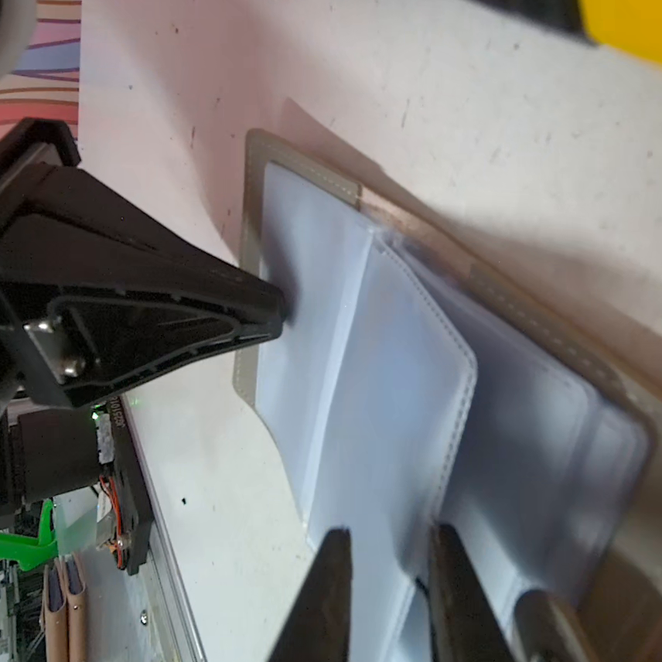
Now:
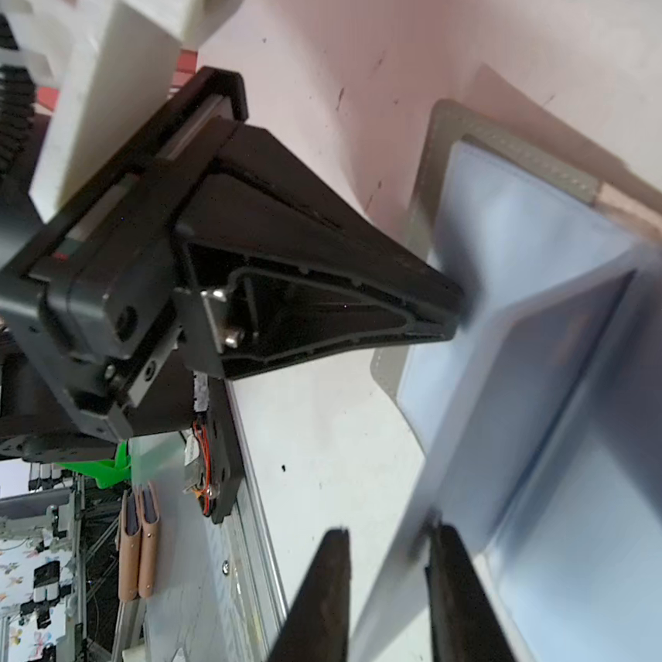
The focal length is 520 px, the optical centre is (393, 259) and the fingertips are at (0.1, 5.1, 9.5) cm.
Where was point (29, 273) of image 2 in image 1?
out of view
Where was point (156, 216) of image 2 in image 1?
out of view
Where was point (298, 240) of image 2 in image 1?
[114, 265]
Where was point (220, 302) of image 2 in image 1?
[47, 334]
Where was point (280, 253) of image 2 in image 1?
[94, 279]
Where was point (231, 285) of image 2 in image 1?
[53, 316]
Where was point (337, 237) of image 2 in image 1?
[154, 258]
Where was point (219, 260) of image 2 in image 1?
[35, 293]
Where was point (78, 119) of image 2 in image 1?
out of view
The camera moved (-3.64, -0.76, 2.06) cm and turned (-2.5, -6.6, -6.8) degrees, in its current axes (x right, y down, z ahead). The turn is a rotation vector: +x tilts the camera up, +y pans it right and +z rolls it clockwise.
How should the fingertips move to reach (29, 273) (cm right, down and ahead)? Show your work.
Same point in image 1: out of view, so can't triangulate
Depth ≈ 11.9 cm
Right of the camera = (x − centre x) × depth ÷ focal length = (29 − 393) × 11.9 ÷ 520 = -8.3 cm
Down from the camera = (y − centre y) × depth ÷ focal length = (273 − 259) × 11.9 ÷ 520 = 0.3 cm
Offset = (right, down, depth) − fingertips = (-8.3, 0.3, 11.9) − (0.1, 5.1, 9.5) = (-8.4, -4.8, 2.4) cm
Between the fingers? no
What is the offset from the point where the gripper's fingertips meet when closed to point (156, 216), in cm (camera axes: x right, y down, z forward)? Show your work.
Same point in image 1: out of view, so can't triangulate
Depth ≈ 13.1 cm
Right of the camera = (x − centre x) × depth ÷ focal length = (156 − 393) × 13.1 ÷ 520 = -6.0 cm
Down from the camera = (y − centre y) × depth ÷ focal length = (216 − 259) × 13.1 ÷ 520 = -1.1 cm
Offset = (right, down, depth) − fingertips = (-6.0, -1.1, 13.1) − (0.1, 5.1, 9.5) = (-6.1, -6.2, 3.6) cm
Between the fingers? no
